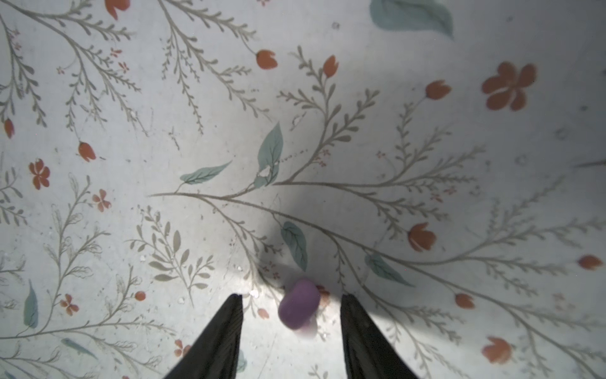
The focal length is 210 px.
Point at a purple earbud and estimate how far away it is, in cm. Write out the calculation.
Pixel: (298, 309)
Opposite edges: (286, 293), (313, 315)
Size in pixels = sqrt((313 - 286)^2 + (315 - 293)^2) = 35 px
Actual size: about 1.5 cm
Depth = focal length * actual size / size in pixels = 210 * 1.5 / 35 = 9.0 cm
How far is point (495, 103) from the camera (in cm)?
7.7
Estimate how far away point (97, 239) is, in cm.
12.4
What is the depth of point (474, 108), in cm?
7.9
